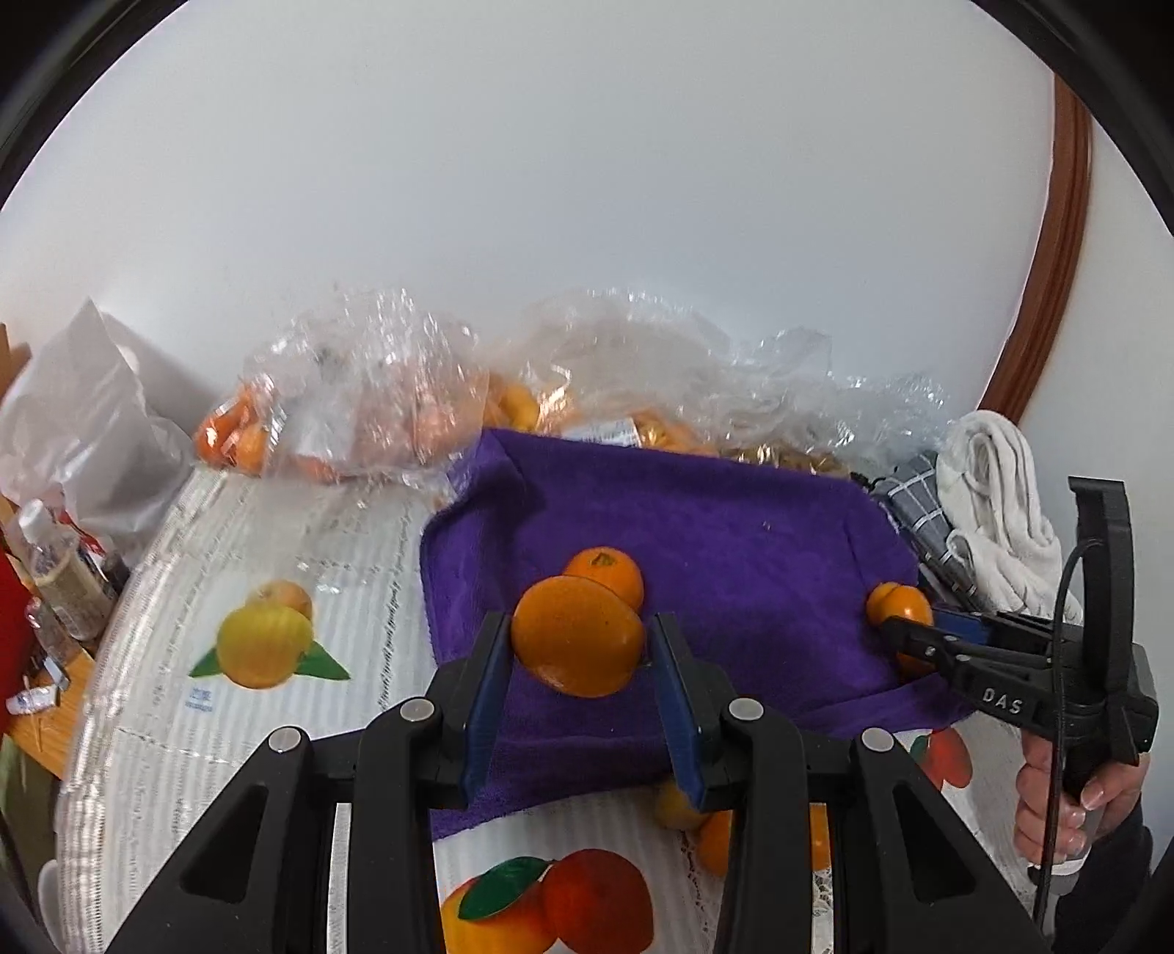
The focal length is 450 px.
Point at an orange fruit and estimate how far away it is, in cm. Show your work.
Pixel: (601, 564)
Opposite edges: (577, 554), (644, 589)
Size in pixels = √((644 - 577)² + (589 - 554)²) = 76 px
Actual size ≈ 3.7 cm
Depth = focal length · actual size / size in pixels = 450 · 3.7 / 76 = 21.9 cm
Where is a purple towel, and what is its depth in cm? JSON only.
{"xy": [764, 561], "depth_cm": 29.6}
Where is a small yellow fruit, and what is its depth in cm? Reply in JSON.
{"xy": [263, 641], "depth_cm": 17.5}
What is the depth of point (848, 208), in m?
0.31
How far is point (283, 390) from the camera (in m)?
0.24
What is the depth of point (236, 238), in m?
0.26
